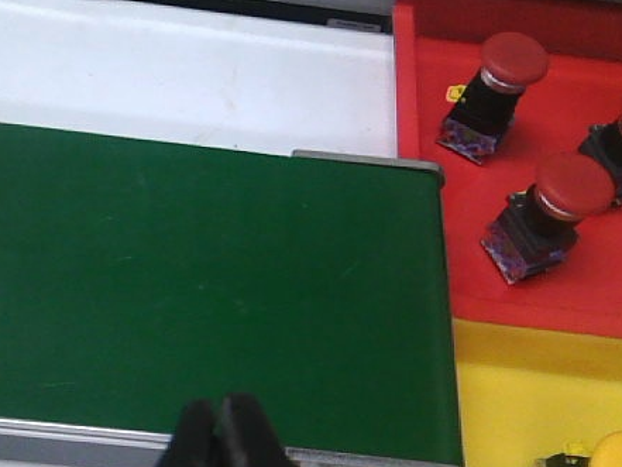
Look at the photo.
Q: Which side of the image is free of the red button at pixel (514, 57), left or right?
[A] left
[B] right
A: A
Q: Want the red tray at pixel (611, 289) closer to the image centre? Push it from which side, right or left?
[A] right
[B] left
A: A
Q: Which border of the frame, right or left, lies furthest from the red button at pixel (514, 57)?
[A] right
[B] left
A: B
